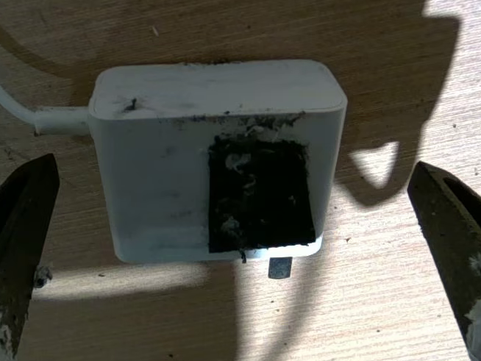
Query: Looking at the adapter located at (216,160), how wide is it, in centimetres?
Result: 5.4 centimetres.
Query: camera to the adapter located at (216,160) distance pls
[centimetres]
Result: 10.8 centimetres.
